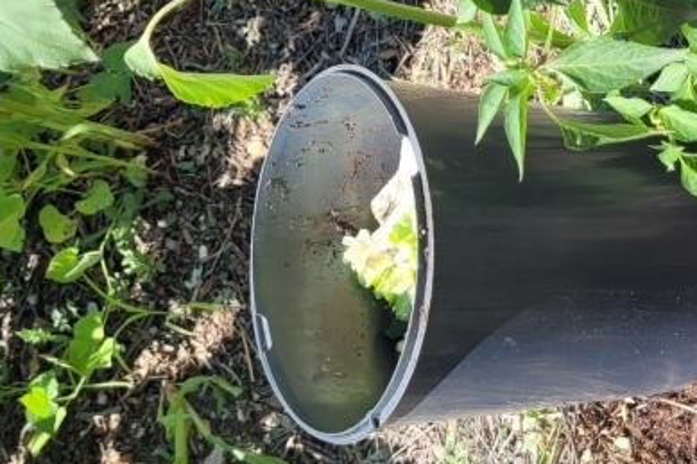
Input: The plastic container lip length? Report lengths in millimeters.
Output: 254
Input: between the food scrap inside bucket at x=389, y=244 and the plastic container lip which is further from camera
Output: food scrap inside bucket
